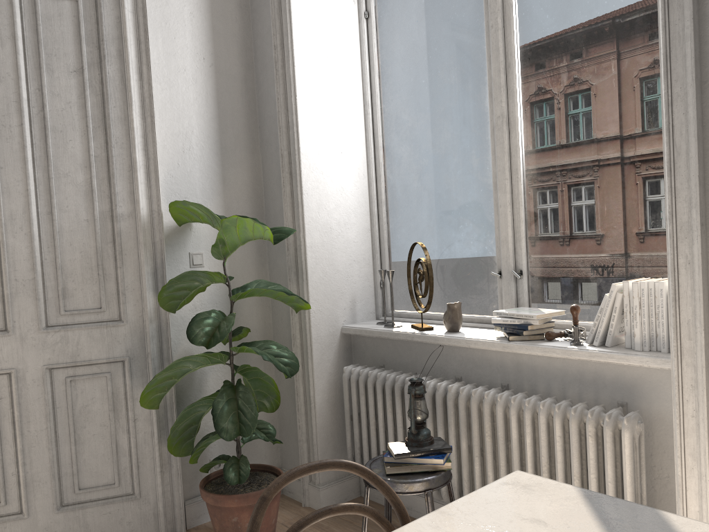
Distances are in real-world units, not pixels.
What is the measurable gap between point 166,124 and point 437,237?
147cm

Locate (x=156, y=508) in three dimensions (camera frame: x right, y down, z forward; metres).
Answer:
(-0.97, 1.17, 3.02)

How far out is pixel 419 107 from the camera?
125 inches

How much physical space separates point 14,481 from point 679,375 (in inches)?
111

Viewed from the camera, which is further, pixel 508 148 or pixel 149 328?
pixel 149 328

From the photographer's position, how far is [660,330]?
2.12 meters

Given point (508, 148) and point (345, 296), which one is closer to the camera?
point (508, 148)

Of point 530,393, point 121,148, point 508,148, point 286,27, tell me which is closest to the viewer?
point 530,393

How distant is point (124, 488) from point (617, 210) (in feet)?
8.46

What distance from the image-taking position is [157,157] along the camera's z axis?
2.97 meters

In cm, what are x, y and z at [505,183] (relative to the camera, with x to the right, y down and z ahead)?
(68, -40, 276)

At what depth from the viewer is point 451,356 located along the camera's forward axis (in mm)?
2821

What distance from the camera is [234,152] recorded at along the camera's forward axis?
330cm

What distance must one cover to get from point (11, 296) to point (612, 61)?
9.08 ft

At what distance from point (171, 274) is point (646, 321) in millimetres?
2143

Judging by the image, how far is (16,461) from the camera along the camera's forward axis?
284cm

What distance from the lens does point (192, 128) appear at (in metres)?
3.14

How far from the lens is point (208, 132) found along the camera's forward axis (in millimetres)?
3200

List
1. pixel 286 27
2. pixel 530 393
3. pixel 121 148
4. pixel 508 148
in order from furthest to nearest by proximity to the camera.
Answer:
pixel 286 27 → pixel 121 148 → pixel 508 148 → pixel 530 393

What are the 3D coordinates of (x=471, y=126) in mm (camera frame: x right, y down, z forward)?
(560, -691, 2930)

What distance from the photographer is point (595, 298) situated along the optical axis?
2526mm

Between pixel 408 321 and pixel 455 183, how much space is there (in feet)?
2.54

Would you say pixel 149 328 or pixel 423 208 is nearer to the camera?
pixel 149 328
